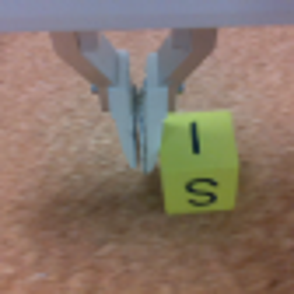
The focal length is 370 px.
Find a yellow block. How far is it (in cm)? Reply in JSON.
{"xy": [201, 159], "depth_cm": 16.0}
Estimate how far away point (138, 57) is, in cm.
27.3
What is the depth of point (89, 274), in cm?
16.9
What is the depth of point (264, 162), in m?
0.199
